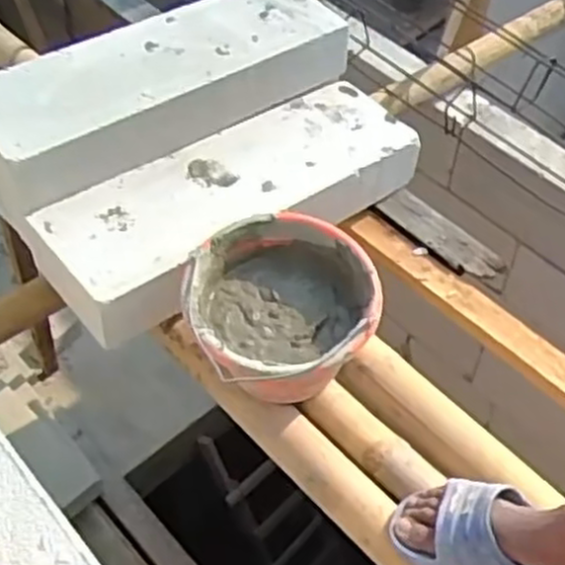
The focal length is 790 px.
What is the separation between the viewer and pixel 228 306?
40.13 inches

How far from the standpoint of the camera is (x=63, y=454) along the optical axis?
249.0 cm

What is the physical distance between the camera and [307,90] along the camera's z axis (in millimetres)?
1279

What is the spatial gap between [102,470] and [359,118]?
166.9 cm

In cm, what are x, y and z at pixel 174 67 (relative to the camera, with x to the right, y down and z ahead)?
(-15.9, -31.7, 116.5)

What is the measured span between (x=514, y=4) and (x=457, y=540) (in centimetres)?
192.3

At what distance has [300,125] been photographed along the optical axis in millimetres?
1240

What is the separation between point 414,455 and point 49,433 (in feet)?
5.848

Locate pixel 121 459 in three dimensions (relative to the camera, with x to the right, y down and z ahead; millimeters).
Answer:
(-524, 580, 2627)

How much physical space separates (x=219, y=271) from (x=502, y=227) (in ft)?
2.631

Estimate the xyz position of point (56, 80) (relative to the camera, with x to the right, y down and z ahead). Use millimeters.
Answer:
(-319, -286, 1128)

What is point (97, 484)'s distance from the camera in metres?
2.468

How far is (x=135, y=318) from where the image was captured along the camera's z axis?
103.3cm

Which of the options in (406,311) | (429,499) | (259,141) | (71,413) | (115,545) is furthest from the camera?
(71,413)

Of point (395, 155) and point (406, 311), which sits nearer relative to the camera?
point (395, 155)

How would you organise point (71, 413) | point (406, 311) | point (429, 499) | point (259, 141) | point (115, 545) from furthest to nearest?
point (71, 413)
point (115, 545)
point (406, 311)
point (259, 141)
point (429, 499)

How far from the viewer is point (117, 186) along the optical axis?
1.118 m

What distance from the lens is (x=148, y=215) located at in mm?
1090

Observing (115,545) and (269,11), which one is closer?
(269,11)

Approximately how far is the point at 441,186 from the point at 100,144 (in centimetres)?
84.3

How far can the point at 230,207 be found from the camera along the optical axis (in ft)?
3.659

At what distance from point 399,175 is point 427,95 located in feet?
1.129
